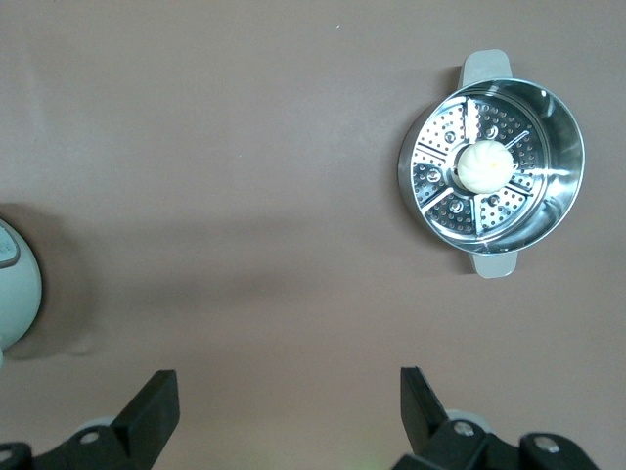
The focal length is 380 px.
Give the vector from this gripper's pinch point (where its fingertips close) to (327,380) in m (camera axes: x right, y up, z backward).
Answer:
(0.031, -0.185, -0.479)

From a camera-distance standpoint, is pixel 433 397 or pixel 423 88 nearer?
pixel 433 397

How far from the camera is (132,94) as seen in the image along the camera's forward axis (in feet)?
1.830

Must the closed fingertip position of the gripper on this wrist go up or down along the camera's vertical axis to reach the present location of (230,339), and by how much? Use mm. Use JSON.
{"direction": "down", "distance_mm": 111}

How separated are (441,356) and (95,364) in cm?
58.6

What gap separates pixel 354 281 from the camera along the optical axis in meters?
0.612

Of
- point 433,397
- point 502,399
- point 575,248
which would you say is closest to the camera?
point 433,397

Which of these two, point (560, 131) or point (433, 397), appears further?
point (560, 131)

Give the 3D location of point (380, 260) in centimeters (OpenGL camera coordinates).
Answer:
(10.3, -3.9, -60.7)

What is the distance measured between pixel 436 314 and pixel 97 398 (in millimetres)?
595

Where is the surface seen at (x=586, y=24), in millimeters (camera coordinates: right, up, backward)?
(393, 307, -545)

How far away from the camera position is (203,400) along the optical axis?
64.8cm

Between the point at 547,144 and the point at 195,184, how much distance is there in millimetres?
534

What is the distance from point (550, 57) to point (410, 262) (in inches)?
14.46

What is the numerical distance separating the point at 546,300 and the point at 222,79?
62.2cm

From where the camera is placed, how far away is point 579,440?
669mm

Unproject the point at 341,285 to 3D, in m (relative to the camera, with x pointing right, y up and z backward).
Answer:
(0.043, -0.079, -0.613)

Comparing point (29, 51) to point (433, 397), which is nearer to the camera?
point (433, 397)

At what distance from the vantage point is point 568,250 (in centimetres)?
60.7

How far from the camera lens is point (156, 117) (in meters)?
0.564

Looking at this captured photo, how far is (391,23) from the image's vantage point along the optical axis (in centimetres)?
54.3

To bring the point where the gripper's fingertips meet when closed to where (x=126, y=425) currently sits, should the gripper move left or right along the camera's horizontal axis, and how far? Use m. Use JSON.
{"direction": "left", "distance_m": 0.046}

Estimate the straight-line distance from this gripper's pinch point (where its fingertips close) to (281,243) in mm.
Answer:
441

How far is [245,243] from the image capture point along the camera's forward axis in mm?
599

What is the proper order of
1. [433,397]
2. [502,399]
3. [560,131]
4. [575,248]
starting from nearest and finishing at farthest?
[433,397]
[560,131]
[575,248]
[502,399]

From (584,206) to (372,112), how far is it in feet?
1.211

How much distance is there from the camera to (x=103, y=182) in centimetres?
58.0
